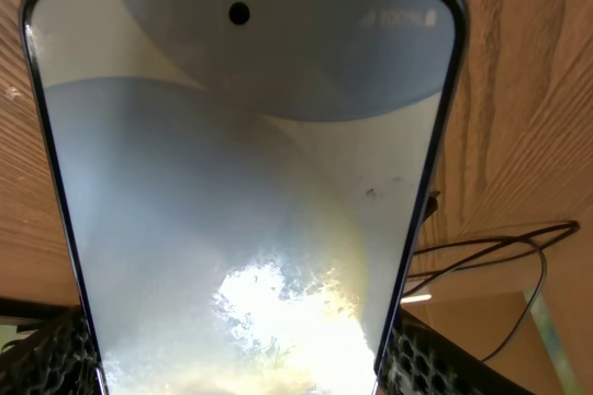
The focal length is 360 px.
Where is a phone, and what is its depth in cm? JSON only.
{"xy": [244, 115], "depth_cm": 6.6}
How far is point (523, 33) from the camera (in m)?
0.120
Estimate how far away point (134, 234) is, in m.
0.076
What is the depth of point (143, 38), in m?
0.061
